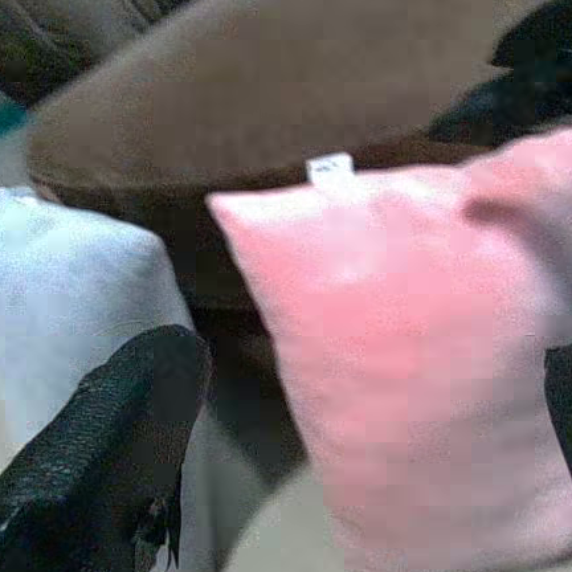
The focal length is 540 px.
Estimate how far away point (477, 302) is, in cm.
35.0
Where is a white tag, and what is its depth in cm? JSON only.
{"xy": [333, 168], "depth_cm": 37.0}
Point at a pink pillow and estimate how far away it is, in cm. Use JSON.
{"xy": [416, 289], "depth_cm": 34.7}
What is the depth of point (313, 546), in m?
0.582
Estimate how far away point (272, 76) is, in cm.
41.3
